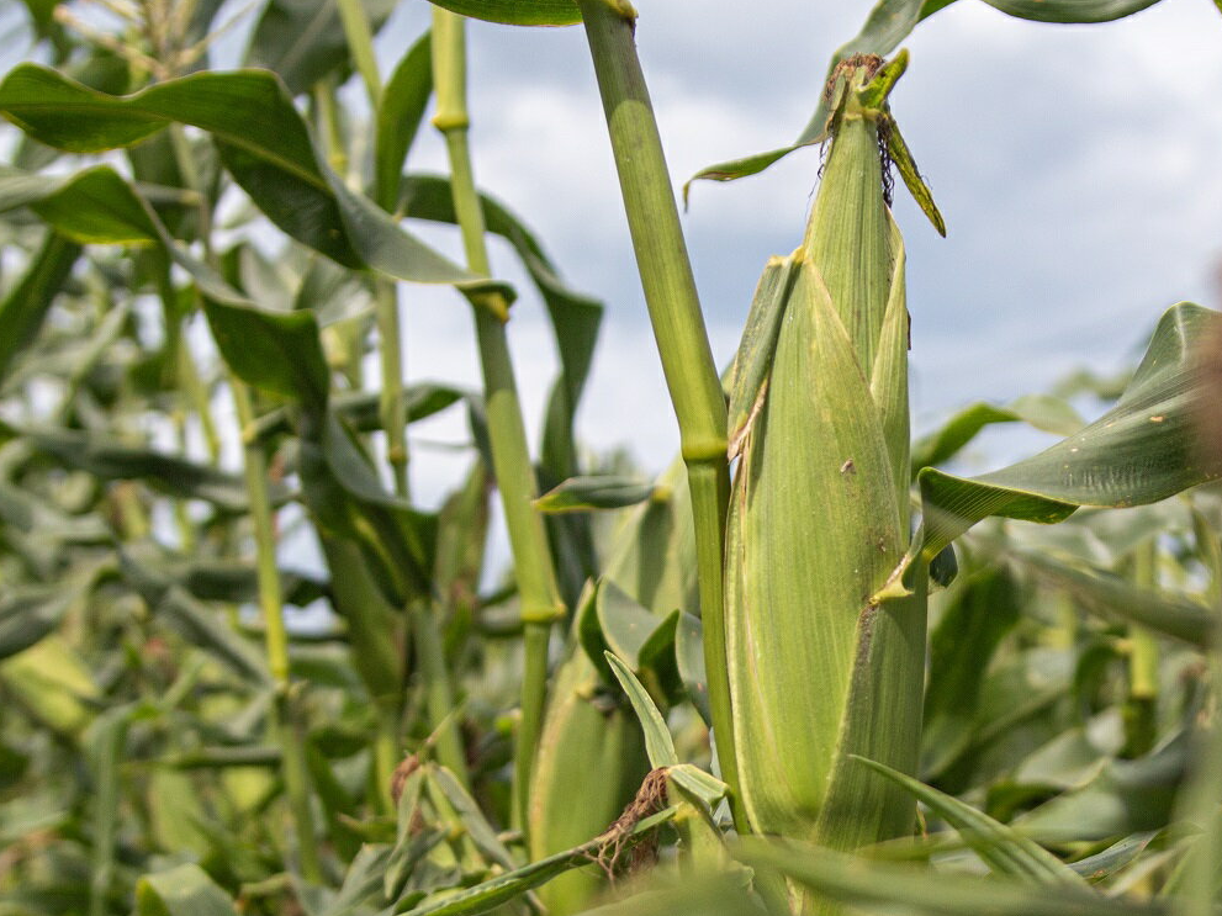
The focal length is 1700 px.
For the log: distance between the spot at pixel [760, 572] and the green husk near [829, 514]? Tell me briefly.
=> My estimate is 2.8 cm.
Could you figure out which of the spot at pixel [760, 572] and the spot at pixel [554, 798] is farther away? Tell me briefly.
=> I'd go with the spot at pixel [554, 798].
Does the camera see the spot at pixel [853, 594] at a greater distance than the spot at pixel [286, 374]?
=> No
